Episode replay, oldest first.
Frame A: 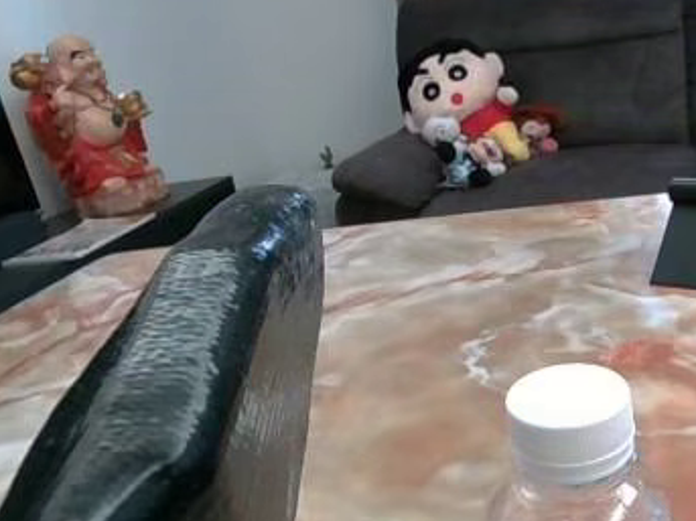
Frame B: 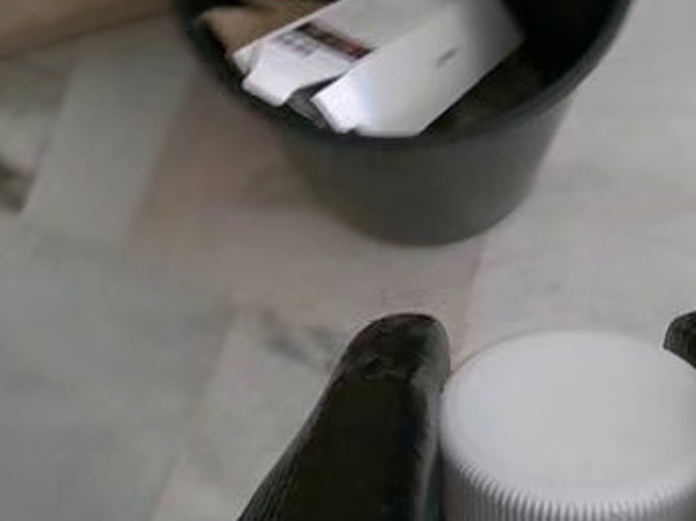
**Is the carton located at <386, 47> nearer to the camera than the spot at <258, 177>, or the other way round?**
The carton located at <386, 47>, by the look of it.

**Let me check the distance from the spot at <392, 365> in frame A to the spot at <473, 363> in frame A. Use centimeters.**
That's roughly 5.6 centimeters.

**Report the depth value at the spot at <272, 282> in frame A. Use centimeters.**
The camera is 7.2 centimeters from the spot at <272, 282> in frame A.

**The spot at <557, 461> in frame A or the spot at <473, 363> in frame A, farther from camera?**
That's the spot at <473, 363> in frame A.

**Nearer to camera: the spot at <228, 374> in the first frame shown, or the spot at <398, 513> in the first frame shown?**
The spot at <228, 374> in the first frame shown.

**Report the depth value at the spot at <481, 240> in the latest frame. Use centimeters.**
It's roughly 75.6 centimeters from the lens.

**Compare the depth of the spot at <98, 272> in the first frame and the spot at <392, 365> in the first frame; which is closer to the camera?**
the spot at <392, 365> in the first frame

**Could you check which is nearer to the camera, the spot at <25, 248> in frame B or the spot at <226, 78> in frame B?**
The spot at <226, 78> in frame B, I think.

